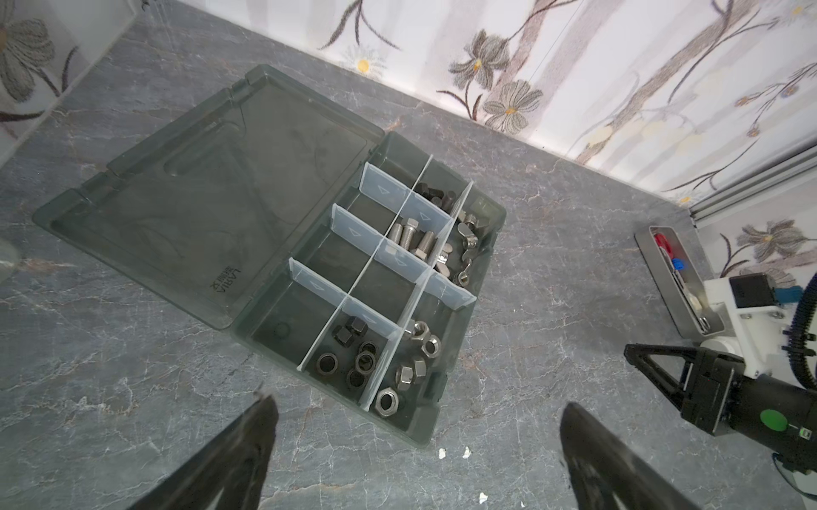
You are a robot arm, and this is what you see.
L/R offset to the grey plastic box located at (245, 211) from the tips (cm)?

Left by 19.4 cm

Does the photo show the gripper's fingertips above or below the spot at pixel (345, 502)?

Above

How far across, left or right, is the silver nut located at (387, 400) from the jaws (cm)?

Left by 2.9 cm

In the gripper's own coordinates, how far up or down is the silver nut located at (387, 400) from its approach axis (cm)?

Down by 17.5 cm

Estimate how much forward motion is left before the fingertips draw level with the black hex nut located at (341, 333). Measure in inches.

Approximately 6.5 in

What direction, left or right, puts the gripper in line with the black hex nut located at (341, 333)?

Left

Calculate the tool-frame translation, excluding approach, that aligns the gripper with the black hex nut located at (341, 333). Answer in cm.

Left by 7.5 cm, then down by 11.4 cm

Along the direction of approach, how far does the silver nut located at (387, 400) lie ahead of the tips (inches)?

Approximately 5.5 in

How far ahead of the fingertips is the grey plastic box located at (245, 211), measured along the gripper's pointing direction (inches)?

Approximately 9.9 in

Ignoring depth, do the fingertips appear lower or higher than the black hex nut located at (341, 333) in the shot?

Lower

